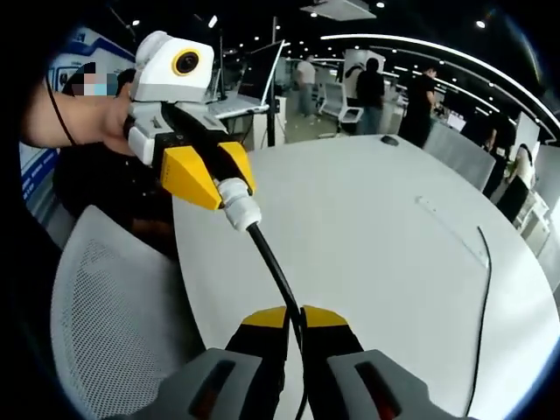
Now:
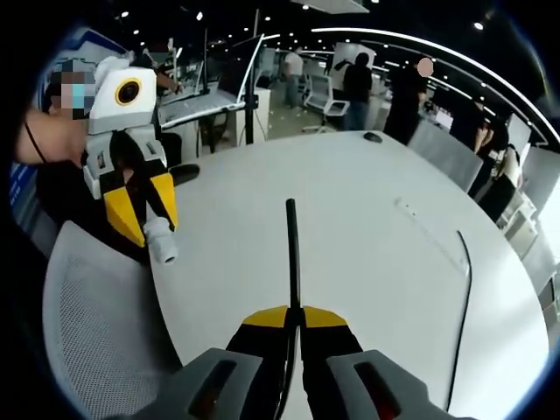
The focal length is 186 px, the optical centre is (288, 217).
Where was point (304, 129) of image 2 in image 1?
[319, 137]
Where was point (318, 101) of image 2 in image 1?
[333, 108]
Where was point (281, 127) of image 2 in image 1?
[296, 135]
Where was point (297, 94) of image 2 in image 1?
[310, 102]
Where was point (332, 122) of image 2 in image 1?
[346, 130]
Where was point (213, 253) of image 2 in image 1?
[243, 244]
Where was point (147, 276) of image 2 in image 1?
[170, 268]
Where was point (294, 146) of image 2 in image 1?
[316, 148]
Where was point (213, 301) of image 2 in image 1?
[243, 291]
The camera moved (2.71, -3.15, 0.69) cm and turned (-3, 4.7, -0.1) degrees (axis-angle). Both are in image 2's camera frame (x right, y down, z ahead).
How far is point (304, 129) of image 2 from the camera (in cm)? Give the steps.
Match in image 1: (319, 137)
Lens distortion: too large to triangulate
Estimated depth ≈ 277.1 cm
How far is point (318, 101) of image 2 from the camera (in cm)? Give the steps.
Match in image 1: (333, 108)
Lens distortion: too large to triangulate
Estimated depth ≈ 218.3 cm
